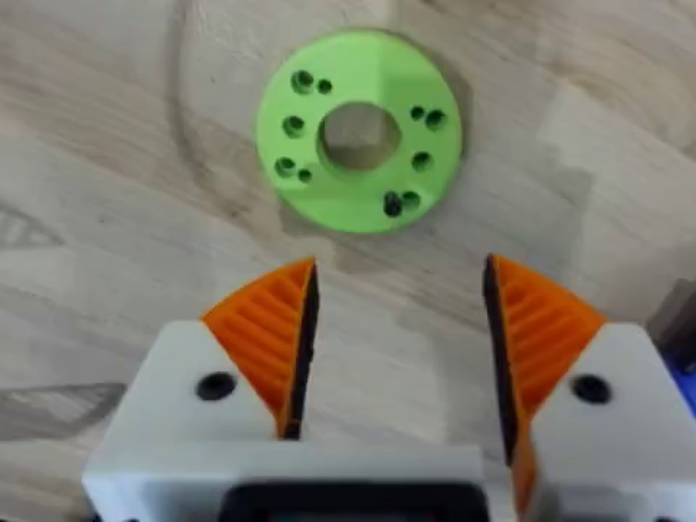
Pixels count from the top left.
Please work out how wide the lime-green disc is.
8.8 centimeters
